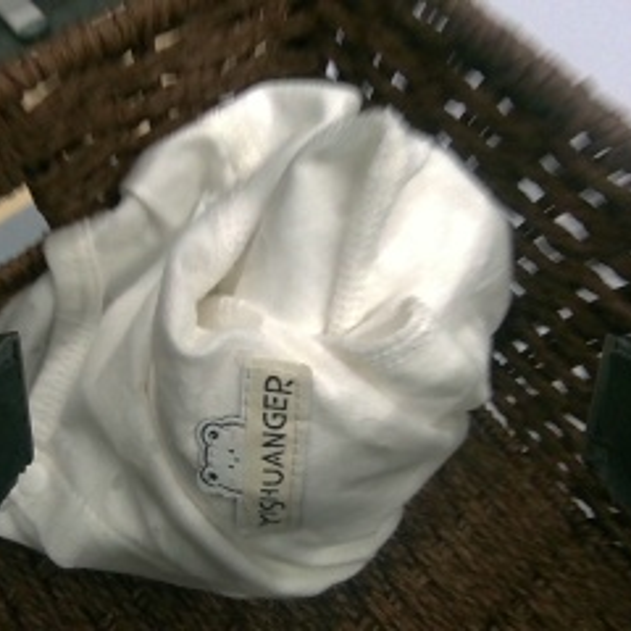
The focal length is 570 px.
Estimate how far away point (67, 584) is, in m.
0.174
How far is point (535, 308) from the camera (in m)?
0.149
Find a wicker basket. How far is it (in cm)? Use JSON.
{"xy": [516, 553], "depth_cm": 17.9}
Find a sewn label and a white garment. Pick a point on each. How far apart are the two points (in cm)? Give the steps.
Sewn label: at (277, 379), depth ~ 10.7 cm
White garment: at (256, 319), depth ~ 10.9 cm
Difference in the image plane ~ 1.2 cm
Depth difference = 10.9 - 10.7 = 0.2 cm
Straight-line distance = sqrt(difference in the image plane**2 + depth difference**2) = sqrt(1.2**2 + 0.2**2) = 1.2 cm
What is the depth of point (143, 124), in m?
0.140
